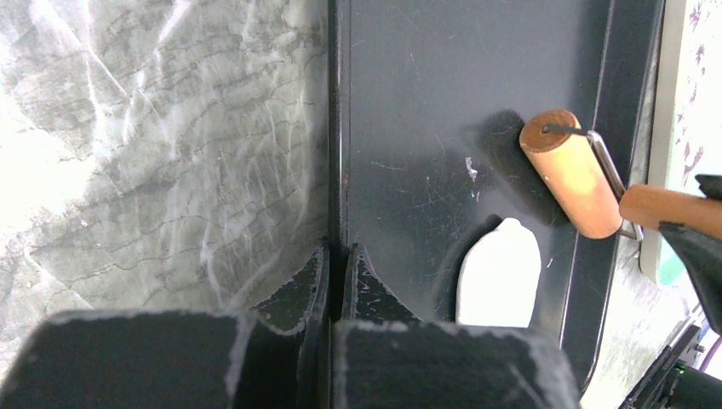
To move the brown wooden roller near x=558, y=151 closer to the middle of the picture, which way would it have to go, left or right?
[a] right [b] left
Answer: b
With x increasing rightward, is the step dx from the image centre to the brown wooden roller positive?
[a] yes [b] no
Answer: a
